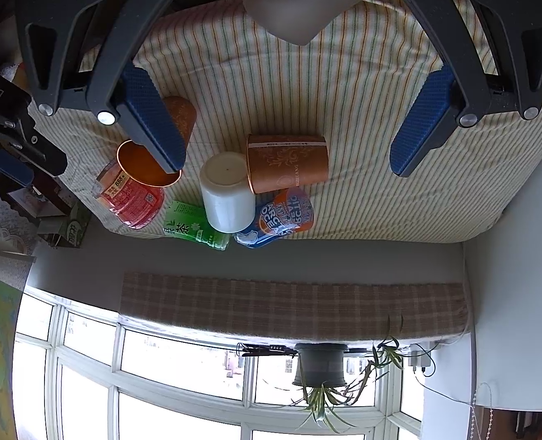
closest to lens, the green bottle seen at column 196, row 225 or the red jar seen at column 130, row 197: the red jar
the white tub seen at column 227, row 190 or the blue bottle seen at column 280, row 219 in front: the white tub
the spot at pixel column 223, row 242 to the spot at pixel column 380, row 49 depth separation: 9.5 inches
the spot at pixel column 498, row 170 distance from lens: 10.0 inches
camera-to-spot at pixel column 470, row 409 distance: 12.8 inches
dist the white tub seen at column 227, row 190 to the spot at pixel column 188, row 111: 4.0 inches
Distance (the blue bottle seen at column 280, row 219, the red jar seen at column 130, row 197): 8.4 inches
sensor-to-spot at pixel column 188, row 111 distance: 9.7 inches
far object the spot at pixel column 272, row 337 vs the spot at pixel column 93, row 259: the spot at pixel column 93, row 259
